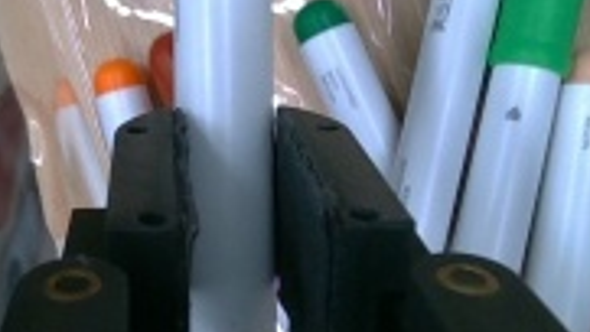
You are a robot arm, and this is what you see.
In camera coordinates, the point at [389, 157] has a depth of 17.9 cm.
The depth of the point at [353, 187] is 8.4 cm.
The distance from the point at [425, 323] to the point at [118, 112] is 13.6 cm.
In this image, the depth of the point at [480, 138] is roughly 16.8 cm.
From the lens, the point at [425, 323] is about 7.1 cm away.
